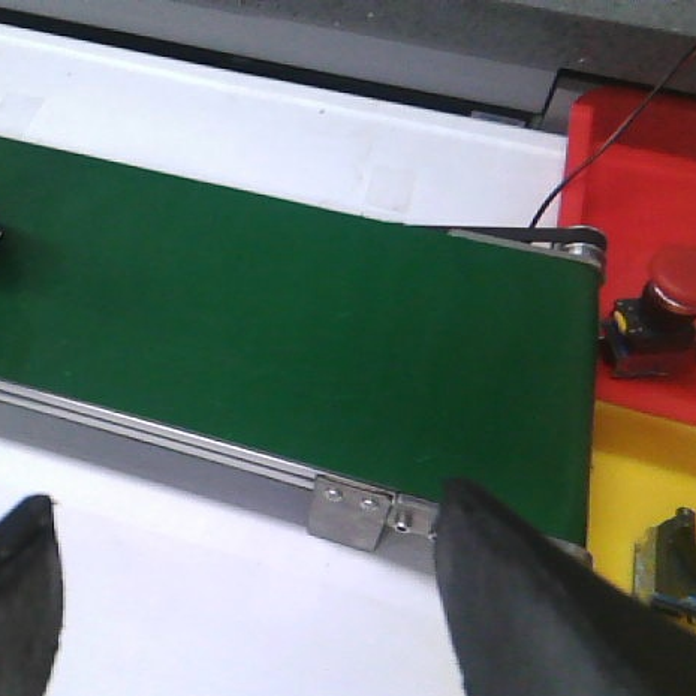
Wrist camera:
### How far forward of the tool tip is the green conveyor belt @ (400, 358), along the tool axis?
0.218 metres in the pointing direction.

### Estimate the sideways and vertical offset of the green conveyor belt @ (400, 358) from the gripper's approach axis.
It's 0.069 metres to the right and 0.056 metres down in the gripper's frame.

